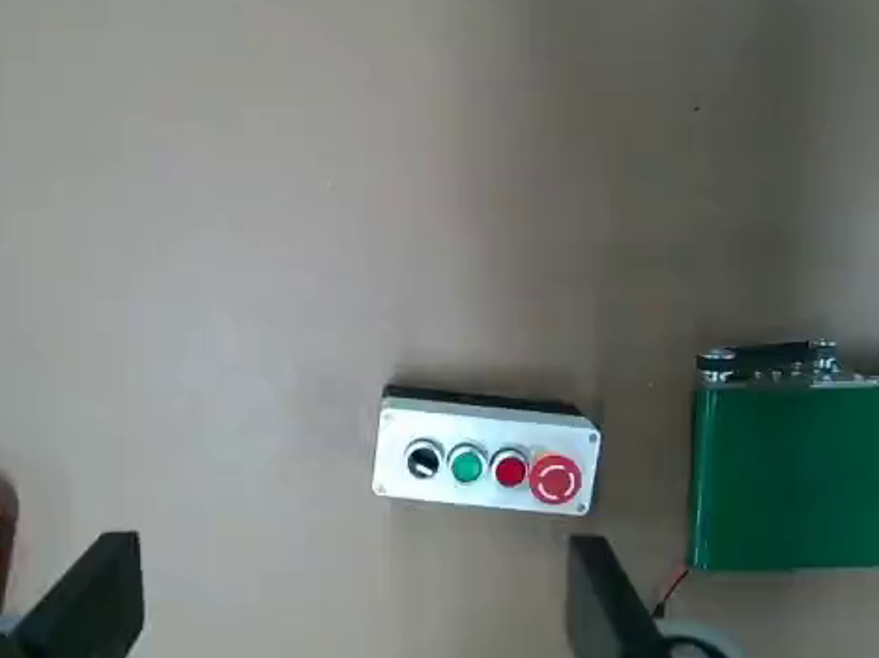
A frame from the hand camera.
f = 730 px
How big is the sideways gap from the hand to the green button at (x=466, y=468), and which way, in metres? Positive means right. +0.054
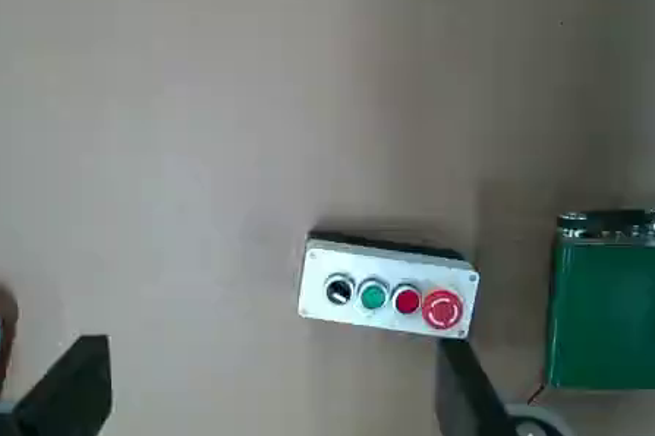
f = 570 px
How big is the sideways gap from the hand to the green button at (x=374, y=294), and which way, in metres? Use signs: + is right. +0.066
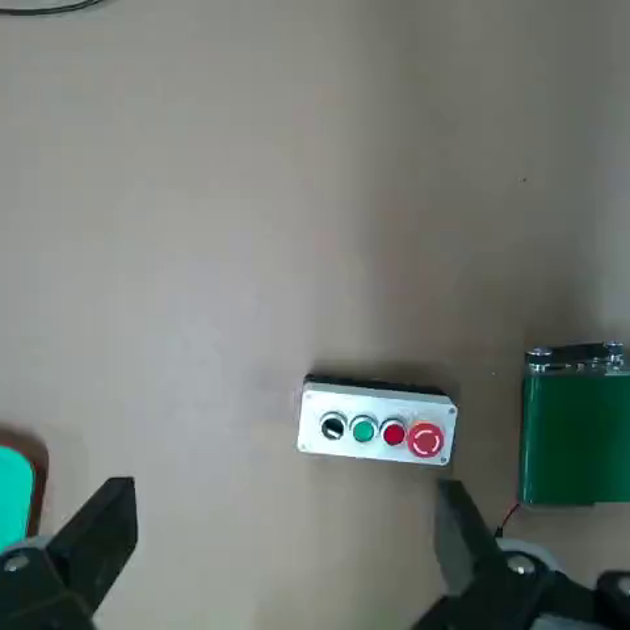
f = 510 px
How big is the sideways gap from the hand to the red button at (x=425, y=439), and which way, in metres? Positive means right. +0.119
